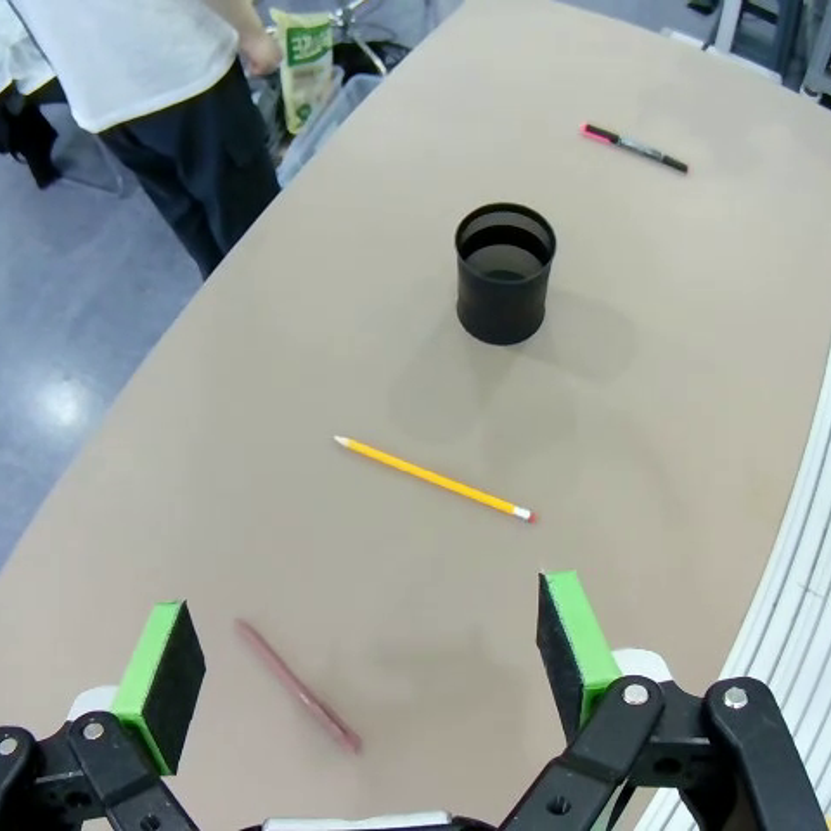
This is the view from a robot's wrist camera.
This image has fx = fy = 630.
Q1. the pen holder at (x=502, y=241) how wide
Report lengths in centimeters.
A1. 7.1 centimeters

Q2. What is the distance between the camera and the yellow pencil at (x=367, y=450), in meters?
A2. 0.538 meters

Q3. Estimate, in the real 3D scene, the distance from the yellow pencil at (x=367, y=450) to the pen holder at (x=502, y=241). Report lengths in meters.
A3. 0.220 meters

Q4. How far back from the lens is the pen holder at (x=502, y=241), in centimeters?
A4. 53.0 centimeters

